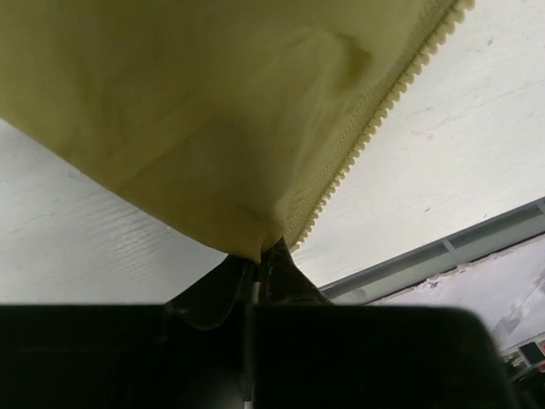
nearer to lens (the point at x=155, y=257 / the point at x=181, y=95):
The point at x=181, y=95.
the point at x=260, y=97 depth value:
9.8 cm.
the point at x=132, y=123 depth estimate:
9.5 cm.
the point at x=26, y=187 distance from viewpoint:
10.1 cm.
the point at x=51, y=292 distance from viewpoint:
13.9 cm.
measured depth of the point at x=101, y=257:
13.2 cm.
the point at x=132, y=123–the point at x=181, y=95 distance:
1.4 cm.
